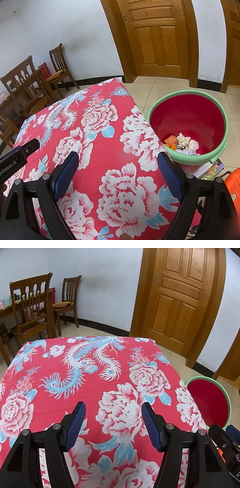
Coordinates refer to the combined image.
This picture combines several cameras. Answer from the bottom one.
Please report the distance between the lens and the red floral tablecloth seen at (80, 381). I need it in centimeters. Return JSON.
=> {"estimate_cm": 26.3}
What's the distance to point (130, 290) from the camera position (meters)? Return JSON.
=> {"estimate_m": 1.180}
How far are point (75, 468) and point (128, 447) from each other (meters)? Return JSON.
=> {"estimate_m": 0.100}
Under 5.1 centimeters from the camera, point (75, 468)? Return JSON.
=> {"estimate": false}
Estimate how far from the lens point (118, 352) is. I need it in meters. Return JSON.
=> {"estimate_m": 0.374}
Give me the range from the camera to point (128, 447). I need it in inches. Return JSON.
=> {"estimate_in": 6.5}
